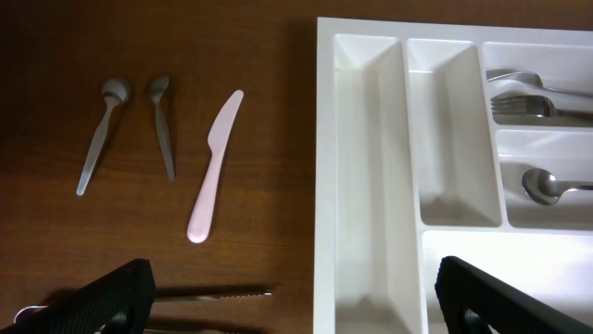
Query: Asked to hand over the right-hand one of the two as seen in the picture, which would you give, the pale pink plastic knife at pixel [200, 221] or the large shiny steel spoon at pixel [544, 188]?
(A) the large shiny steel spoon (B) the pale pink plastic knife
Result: A
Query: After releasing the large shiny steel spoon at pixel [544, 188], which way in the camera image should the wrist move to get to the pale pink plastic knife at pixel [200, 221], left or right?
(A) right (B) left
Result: B
